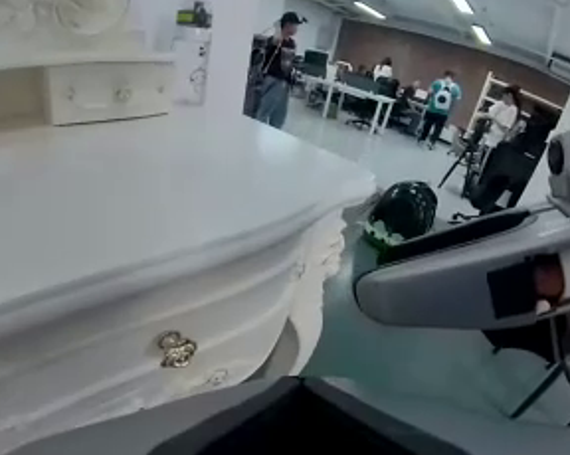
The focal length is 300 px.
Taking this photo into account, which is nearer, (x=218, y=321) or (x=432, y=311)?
(x=432, y=311)

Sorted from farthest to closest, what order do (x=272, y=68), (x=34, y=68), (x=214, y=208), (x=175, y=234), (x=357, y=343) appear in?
(x=272, y=68)
(x=357, y=343)
(x=34, y=68)
(x=214, y=208)
(x=175, y=234)

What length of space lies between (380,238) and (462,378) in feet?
2.66

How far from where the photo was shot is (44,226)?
6.69 inches

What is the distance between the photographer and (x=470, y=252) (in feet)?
0.35

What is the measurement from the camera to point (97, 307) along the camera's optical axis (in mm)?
150

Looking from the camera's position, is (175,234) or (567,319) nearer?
(567,319)

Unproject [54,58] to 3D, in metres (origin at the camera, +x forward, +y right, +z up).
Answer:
(0.271, -0.267, 0.197)

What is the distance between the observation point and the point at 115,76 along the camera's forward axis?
331mm

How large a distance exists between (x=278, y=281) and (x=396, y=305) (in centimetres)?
18.8

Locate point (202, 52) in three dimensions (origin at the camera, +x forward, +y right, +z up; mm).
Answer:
(461, -141, 299)

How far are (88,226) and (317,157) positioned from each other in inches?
11.02

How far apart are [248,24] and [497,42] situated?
595.4cm

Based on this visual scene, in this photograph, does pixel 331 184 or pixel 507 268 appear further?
pixel 331 184

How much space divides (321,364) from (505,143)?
2.31 meters

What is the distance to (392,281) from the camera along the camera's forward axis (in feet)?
0.38

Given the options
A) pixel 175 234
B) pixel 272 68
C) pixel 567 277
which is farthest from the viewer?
pixel 272 68

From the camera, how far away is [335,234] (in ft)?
1.29

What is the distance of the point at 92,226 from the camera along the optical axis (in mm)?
180

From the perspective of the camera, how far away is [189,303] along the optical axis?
0.22m

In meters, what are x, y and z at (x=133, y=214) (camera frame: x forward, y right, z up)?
(0.200, -0.108, 0.009)

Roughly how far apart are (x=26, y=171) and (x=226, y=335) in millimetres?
245

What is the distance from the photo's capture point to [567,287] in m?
0.08
